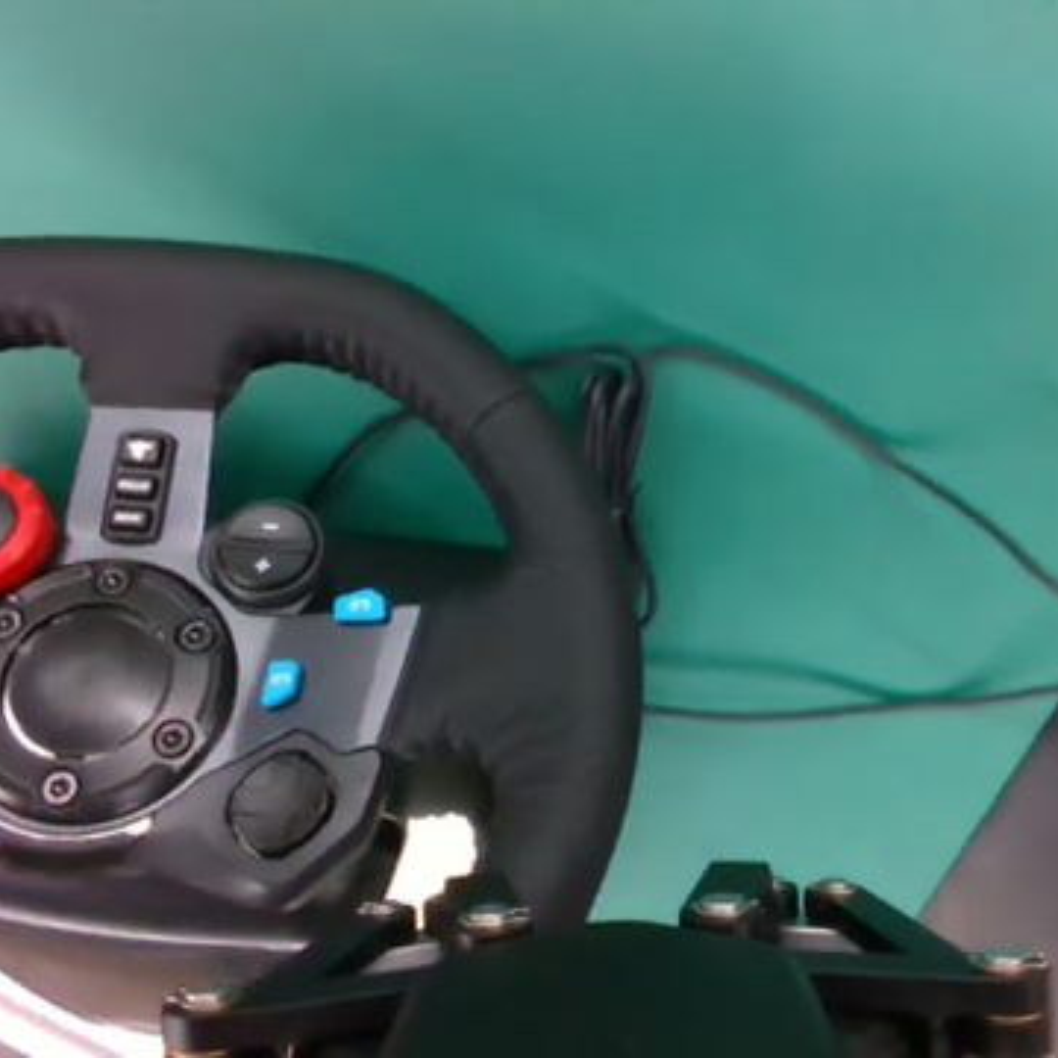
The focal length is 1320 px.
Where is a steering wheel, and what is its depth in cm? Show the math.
Pixel: (30, 692)
Opposite edges: (141, 243), (162, 945)
Size in pixels = √((162 − 141)² + (945 − 243)²) = 702 px
Physical size ≈ 18.9 cm
Depth = focal length × physical size / size in pixels = 1320 × 18.9 / 702 = 35.5 cm
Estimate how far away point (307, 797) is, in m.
0.321
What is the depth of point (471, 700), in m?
0.329
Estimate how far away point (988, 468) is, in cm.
47.0
